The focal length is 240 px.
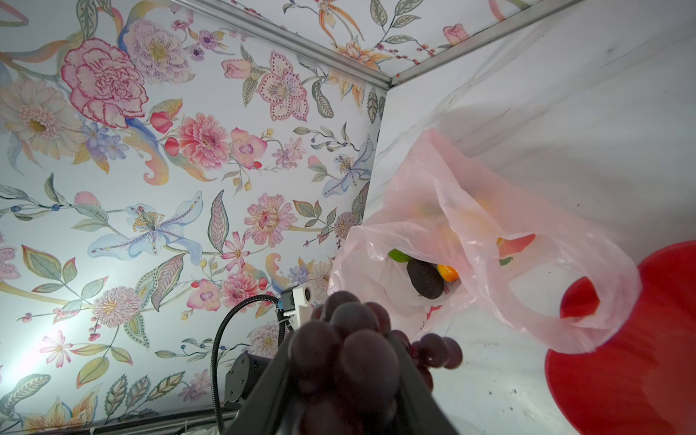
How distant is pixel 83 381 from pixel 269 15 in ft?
3.168

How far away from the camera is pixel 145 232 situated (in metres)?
0.611

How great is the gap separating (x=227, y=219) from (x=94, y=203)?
28.1cm

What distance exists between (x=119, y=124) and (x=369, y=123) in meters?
0.654

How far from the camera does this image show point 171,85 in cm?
58.6

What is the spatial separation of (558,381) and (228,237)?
71.0cm

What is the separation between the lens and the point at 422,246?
34.5 cm

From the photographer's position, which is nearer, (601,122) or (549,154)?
(601,122)

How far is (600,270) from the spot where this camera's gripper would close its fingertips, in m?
0.270

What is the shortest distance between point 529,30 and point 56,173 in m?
0.954

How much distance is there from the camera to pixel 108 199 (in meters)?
0.571

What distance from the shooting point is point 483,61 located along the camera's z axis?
1.504 ft

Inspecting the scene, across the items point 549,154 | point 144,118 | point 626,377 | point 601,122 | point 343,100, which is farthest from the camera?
point 343,100

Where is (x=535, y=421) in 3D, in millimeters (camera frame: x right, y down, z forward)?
(255, 258, 316)

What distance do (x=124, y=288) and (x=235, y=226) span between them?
29.6 cm

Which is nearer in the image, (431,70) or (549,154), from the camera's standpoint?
(549,154)

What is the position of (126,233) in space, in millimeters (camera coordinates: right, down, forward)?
(-525, 58, 596)

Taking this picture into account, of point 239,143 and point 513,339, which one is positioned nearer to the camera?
point 513,339

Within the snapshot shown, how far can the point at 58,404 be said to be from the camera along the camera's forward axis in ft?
1.957

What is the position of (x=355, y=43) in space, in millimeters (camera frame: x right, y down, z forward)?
(41, -397, 626)

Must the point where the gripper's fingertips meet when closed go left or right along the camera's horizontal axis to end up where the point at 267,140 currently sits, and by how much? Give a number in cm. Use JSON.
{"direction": "left", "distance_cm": 20.6}

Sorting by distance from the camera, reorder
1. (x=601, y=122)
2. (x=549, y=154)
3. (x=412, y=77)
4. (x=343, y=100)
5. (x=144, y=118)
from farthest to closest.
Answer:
(x=343, y=100), (x=412, y=77), (x=144, y=118), (x=549, y=154), (x=601, y=122)

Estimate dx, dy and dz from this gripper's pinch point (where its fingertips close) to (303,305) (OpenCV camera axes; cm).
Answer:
(-5.9, 9.0, 28.7)

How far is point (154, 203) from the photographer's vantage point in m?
0.609

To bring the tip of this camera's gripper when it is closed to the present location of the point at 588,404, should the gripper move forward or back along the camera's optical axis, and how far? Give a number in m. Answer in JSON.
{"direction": "forward", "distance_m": 0.156}

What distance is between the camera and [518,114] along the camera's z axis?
15.25 inches

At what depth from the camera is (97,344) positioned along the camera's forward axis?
608 millimetres
